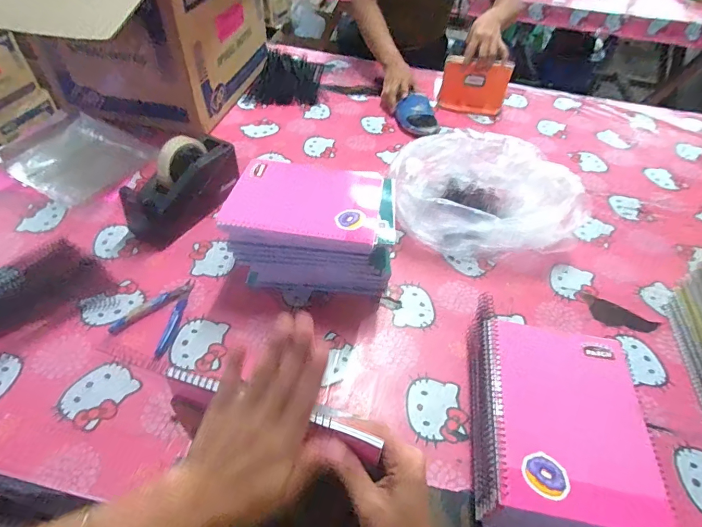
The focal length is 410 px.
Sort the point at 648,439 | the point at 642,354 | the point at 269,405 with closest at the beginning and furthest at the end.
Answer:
the point at 269,405 → the point at 648,439 → the point at 642,354

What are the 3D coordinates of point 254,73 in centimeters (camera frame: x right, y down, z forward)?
(-24.9, -49.2, 105.4)

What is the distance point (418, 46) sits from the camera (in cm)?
128.7

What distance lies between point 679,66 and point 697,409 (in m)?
2.306

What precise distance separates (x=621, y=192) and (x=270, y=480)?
2.847ft

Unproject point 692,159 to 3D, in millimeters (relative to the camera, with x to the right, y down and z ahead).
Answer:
(802, -244, 954)

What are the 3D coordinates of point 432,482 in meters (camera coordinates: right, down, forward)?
(0.090, 0.242, 0.450)

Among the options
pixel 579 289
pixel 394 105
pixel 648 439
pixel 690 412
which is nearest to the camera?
pixel 648 439

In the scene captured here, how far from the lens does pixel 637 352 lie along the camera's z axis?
579mm

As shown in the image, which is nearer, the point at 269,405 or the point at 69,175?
the point at 269,405

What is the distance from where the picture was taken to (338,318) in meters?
0.588

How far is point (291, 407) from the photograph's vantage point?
30.4 centimetres

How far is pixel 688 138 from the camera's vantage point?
1.023 m

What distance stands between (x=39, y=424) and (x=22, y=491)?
0.070 m

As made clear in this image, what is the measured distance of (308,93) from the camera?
3.548ft

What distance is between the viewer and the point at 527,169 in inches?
27.67

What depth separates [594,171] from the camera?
35.38 inches

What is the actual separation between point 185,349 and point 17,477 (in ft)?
0.680

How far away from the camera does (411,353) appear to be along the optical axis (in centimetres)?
55.9

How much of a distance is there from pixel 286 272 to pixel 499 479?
0.384 meters

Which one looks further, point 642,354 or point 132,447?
point 642,354

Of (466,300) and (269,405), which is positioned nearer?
(269,405)

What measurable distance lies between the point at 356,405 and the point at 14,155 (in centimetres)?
83.7
